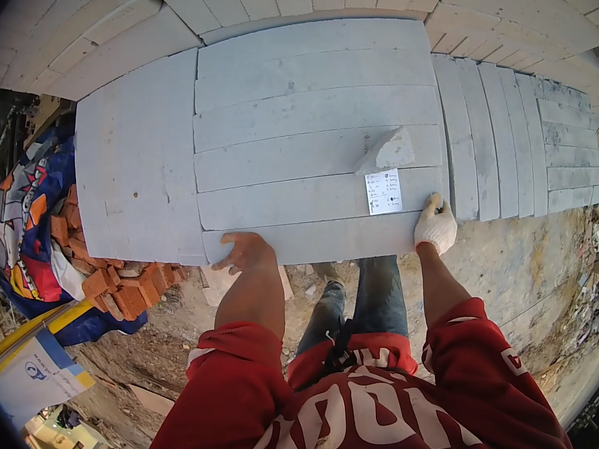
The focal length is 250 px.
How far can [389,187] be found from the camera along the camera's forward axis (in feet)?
1.692

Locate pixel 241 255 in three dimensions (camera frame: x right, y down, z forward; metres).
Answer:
(-0.137, 0.073, 0.566)

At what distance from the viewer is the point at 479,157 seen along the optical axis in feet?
2.117

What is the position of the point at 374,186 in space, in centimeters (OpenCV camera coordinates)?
(16.7, -8.4, 52.2)

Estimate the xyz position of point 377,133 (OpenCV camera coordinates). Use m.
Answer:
(0.171, -0.202, 0.497)

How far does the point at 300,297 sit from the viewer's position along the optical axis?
1.480 m

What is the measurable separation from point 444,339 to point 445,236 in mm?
307

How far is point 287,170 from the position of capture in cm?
54.3

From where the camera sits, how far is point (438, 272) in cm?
39.0

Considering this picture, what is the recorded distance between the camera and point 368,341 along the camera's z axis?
502 mm

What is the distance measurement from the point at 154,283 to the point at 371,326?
54.69 inches

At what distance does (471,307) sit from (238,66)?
68.7 cm

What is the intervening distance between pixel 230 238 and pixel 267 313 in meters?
0.306

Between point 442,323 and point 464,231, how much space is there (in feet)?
4.168

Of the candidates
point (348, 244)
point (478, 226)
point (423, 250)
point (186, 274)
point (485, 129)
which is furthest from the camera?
point (186, 274)

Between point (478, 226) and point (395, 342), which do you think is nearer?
point (395, 342)

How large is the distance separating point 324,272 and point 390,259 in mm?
700

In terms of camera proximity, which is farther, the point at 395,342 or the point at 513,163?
the point at 513,163

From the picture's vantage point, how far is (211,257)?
24.51 inches

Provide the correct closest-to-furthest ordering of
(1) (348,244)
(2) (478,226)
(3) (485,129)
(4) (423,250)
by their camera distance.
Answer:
(4) (423,250)
(1) (348,244)
(3) (485,129)
(2) (478,226)

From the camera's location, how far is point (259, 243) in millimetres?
563

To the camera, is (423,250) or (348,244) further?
(348,244)

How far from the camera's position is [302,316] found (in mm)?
1518
